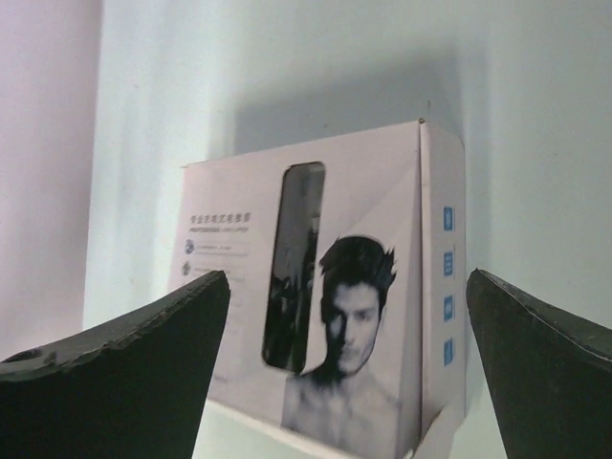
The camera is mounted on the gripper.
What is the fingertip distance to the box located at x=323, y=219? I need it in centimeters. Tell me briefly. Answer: The straight-line distance between the gripper tips and the box located at x=323, y=219 is 14.6 cm.
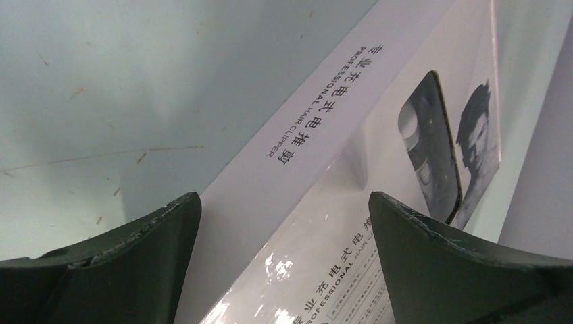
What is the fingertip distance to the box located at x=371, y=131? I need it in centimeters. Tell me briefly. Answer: The straight-line distance between the gripper tips and the box located at x=371, y=131 is 5.5 cm.
